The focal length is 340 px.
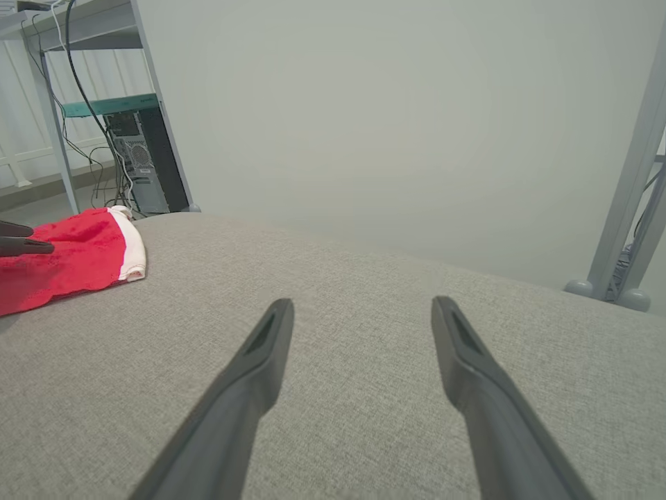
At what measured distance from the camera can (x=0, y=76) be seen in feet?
6.06

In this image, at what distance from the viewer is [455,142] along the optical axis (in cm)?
54.3

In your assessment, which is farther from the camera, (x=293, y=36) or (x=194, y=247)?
(x=293, y=36)

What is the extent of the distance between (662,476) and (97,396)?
29.7cm

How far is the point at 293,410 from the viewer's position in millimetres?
181

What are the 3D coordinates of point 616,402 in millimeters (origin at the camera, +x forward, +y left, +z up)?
(165, -153, -82)

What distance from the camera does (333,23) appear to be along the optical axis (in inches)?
22.98

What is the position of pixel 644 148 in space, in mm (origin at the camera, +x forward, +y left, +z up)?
(413, -402, 132)

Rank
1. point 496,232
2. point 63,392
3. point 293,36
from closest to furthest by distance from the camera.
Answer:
point 63,392
point 496,232
point 293,36

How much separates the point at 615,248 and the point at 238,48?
2.476 feet

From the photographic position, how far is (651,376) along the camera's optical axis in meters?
0.18

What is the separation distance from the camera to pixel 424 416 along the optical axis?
0.17m

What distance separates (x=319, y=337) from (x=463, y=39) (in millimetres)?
476

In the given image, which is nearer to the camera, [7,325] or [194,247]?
[7,325]

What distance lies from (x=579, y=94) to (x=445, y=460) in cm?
49.2

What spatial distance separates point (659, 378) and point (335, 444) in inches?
7.67

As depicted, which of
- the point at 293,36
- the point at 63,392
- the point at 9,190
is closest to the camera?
the point at 63,392

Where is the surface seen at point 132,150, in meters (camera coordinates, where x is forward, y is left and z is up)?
(1.430, 0.788, 0.389)

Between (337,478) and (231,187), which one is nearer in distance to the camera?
(337,478)

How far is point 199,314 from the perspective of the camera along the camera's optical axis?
27.3 cm

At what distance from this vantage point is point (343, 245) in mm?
403

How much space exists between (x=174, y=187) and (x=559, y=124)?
1485mm

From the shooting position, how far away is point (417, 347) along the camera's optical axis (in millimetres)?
218
